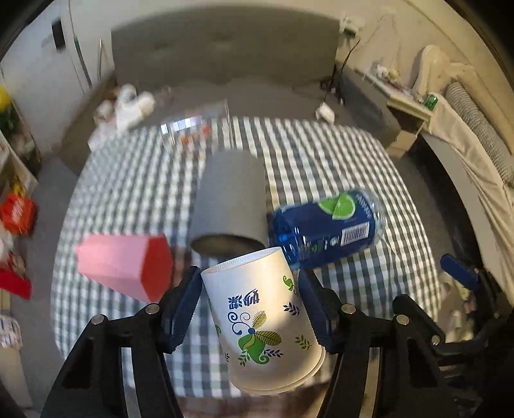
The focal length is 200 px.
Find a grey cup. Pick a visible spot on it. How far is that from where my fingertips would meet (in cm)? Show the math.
Where the fingertips would meet: pixel (249, 271), depth: about 13.1 cm
Grey cup: pixel (229, 225), depth: about 15.0 cm
Ahead = object depth - fingertip depth = 15.0 - 13.1 = 1.9 cm
Right of the fingertips: about -1.5 cm
Down from the fingertips: about -3.1 cm
Straight-line distance = sqrt(ahead^2 + right^2 + down^2) = sqrt(1.9^2 + (-1.5)^2 + (-3.1)^2) = 3.9 cm
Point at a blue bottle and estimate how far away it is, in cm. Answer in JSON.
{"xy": [316, 234], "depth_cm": 15.7}
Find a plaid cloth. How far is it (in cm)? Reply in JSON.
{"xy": [132, 187], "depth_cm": 24.3}
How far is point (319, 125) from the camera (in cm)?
32.6
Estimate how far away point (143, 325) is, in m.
0.063
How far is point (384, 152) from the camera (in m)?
0.318
